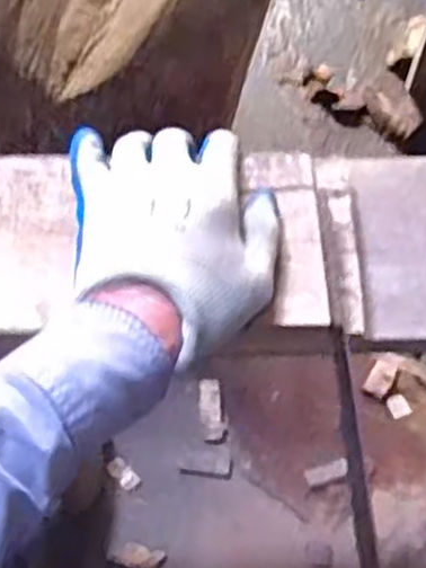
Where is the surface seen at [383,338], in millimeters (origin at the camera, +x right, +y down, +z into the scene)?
(103, 34, 492)

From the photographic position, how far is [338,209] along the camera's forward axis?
0.497 meters

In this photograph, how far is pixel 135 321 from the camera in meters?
0.386

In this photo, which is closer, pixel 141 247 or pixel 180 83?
pixel 141 247

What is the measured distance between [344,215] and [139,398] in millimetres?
187

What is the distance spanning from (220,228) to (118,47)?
1.452 ft

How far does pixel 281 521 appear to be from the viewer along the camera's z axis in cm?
89.5

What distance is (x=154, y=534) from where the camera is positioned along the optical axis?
878 millimetres

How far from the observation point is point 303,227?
0.476m

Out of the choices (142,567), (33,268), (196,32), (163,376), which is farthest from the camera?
(142,567)

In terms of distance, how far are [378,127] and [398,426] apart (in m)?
0.435

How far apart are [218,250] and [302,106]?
799mm

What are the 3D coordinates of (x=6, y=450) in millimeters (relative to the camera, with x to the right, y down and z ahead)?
(-89, 71, 331)

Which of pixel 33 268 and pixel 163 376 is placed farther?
pixel 33 268

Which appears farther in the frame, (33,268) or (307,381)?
(307,381)

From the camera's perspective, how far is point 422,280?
508 millimetres

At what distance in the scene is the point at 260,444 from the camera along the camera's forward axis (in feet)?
3.059

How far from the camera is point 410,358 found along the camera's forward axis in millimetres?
987

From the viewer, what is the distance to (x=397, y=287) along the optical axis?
0.503 meters

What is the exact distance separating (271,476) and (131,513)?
166 mm

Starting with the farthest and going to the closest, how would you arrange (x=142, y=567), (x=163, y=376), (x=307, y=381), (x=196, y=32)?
(x=307, y=381)
(x=142, y=567)
(x=196, y=32)
(x=163, y=376)

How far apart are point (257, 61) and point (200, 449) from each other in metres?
0.596

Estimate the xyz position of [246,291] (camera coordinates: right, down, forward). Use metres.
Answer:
(0.017, 0.004, 0.420)
